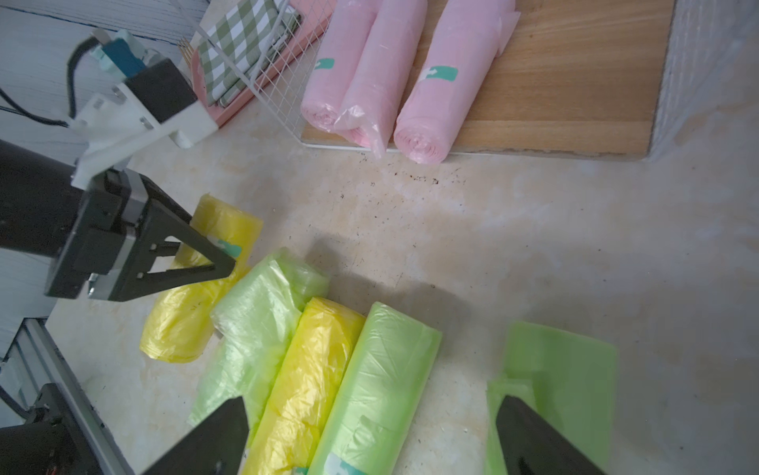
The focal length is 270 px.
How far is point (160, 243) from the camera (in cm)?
17.5
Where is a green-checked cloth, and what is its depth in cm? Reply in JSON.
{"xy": [241, 32], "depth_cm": 41.4}
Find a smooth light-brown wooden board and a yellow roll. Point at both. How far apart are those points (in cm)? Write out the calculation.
Smooth light-brown wooden board: pixel (567, 94), depth: about 18.9 cm
Yellow roll: pixel (306, 384), depth: about 17.4 cm
Difference across the image: about 25.9 cm
Depth difference = 18.9 - 17.4 = 1.5 cm
Total distance = sqrt(difference across the image^2 + depth difference^2) = sqrt(25.9^2 + 1.5^2) = 25.9 cm
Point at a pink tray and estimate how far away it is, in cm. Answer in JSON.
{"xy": [314, 22], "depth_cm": 35.7}
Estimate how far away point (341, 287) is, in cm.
23.7
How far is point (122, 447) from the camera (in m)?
0.30
